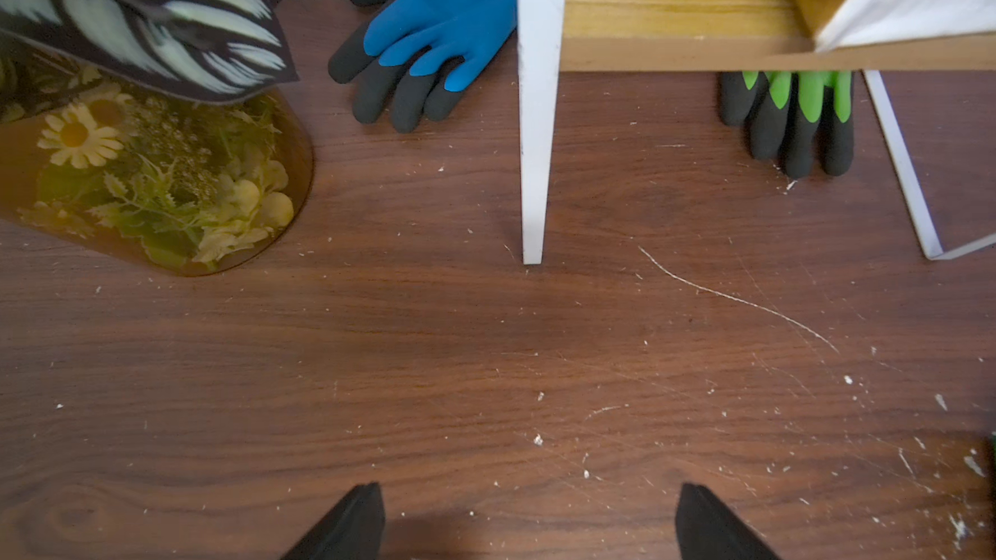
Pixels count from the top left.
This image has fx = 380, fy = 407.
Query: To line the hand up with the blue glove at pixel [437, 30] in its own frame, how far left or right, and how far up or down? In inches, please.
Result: Left by 2.5 in, then up by 4.5 in
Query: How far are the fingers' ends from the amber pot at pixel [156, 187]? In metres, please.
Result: 0.226 m
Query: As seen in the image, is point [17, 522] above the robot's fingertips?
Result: No
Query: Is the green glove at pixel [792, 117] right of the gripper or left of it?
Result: Right
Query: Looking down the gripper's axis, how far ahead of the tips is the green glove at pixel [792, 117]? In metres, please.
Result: 0.236 m
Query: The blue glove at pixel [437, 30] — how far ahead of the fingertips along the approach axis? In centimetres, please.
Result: 27.2 cm
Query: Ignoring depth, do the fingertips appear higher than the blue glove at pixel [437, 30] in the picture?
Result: No
